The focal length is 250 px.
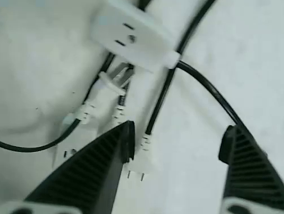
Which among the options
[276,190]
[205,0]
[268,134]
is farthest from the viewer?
[268,134]

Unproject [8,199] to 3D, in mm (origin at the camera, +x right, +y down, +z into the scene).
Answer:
(-132, 92, 263)

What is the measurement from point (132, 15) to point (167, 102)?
75mm

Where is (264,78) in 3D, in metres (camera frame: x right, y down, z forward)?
(0.093, -0.022, 0.193)

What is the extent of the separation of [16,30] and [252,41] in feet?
0.552

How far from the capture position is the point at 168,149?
22.7cm

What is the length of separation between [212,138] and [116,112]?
85 millimetres

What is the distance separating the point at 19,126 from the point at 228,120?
0.574 feet

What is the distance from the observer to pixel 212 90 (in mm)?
196

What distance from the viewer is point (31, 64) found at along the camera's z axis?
195mm

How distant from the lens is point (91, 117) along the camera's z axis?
0.213 m

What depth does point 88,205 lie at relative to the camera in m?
0.083

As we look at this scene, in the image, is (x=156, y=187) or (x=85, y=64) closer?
(x=85, y=64)

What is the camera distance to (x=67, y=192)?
0.086m

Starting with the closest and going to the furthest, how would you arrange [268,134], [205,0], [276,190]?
1. [276,190]
2. [205,0]
3. [268,134]

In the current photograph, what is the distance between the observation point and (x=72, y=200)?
0.084 meters

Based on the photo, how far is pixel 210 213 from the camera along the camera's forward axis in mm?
260

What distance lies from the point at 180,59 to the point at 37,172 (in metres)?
0.169

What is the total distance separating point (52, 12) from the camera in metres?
0.177

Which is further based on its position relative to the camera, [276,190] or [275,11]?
[275,11]

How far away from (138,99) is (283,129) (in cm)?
12.5

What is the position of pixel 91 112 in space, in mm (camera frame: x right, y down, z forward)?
(-41, 4, 212)

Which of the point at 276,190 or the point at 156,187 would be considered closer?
the point at 276,190
